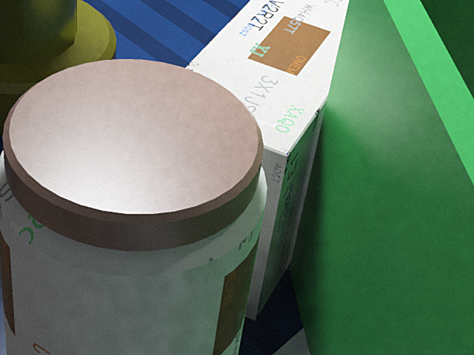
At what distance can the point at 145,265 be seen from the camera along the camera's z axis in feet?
0.891

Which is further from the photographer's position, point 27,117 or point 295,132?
point 295,132

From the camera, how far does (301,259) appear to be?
1.405ft

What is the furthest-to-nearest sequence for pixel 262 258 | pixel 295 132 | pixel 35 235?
pixel 262 258 → pixel 295 132 → pixel 35 235

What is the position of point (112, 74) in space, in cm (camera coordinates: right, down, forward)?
(-4.2, -3.5, 31.1)

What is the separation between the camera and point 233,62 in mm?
403

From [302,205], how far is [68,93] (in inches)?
6.26

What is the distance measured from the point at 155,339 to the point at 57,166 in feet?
0.208

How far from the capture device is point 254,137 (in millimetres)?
294

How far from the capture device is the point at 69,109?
0.294 m

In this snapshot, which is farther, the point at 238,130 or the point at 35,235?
the point at 238,130

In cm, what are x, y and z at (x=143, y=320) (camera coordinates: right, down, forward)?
(-2.9, 4.4, 28.4)

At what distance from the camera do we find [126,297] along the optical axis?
10.89 inches

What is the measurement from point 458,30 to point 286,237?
0.402 ft

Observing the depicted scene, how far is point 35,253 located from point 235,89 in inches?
5.52

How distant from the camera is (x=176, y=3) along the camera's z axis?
0.627 m

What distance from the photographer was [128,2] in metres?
0.620

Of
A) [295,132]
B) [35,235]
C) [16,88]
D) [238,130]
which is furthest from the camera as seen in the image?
[16,88]

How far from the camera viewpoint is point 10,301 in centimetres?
30.7

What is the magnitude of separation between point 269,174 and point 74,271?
0.118 metres

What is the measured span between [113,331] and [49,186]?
0.052m

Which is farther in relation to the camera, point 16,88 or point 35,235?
point 16,88

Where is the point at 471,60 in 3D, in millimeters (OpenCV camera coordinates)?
(92, -46, 364)
